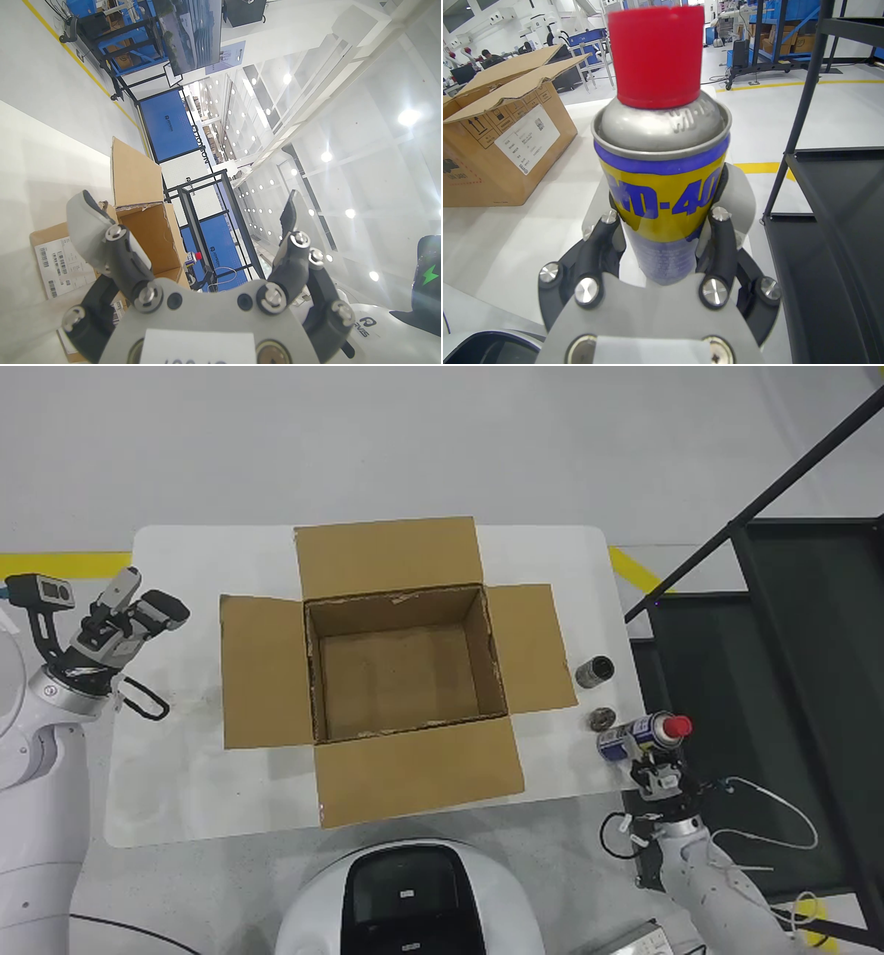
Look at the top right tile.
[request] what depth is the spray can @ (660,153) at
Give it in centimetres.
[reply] ~6.0 centimeters
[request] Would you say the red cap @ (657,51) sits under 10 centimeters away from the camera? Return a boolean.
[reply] True
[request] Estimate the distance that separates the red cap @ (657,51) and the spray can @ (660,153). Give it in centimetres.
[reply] ~3.2 centimeters
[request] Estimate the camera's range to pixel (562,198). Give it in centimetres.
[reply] ~27.8 centimeters
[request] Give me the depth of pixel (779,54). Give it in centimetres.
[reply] ~201.9 centimeters
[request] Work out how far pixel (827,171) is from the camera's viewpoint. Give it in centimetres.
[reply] ~47.2 centimeters
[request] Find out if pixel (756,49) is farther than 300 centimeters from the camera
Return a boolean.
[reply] False
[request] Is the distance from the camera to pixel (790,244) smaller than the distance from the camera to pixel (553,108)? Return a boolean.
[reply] False
